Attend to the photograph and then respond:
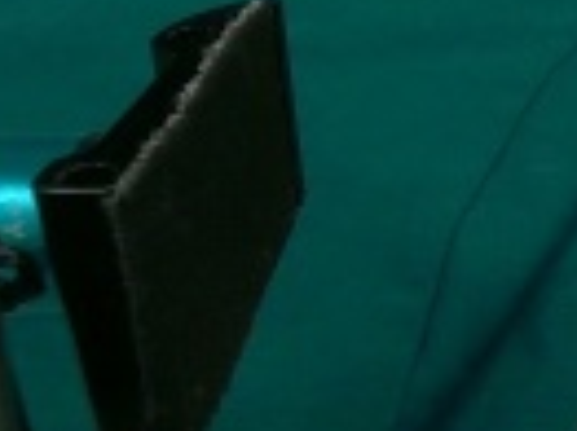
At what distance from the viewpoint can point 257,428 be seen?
160 millimetres

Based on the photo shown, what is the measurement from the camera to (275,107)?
11.1cm

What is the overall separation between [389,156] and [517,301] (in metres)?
0.040

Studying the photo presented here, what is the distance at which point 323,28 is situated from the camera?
0.678 ft

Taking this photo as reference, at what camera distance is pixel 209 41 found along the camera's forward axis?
0.101 metres

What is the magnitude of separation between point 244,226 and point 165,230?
1.7 centimetres

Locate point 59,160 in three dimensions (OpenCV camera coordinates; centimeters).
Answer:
(-1.8, -0.5, 8.7)

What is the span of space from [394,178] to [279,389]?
43 millimetres

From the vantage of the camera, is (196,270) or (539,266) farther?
(539,266)

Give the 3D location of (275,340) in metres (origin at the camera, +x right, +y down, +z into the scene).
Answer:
(-0.001, 0.021, 0.168)

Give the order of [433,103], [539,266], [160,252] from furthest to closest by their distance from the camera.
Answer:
[433,103] → [539,266] → [160,252]

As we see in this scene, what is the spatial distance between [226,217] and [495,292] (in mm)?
74

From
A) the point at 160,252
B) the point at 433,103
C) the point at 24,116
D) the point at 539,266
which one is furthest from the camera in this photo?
the point at 24,116

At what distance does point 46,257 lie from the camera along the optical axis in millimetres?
86

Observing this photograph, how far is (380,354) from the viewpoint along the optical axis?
160 millimetres

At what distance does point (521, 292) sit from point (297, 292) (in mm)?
39

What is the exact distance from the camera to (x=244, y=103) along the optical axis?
0.335 feet

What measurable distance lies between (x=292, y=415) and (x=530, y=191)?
5.5 cm

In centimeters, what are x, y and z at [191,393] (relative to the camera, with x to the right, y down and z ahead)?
(-0.8, 1.5, 9.0)

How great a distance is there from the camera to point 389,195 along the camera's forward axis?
0.579 ft

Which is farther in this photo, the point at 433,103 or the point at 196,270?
the point at 433,103

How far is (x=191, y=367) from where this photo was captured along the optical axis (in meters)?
0.090

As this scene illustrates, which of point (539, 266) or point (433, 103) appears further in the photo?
point (433, 103)
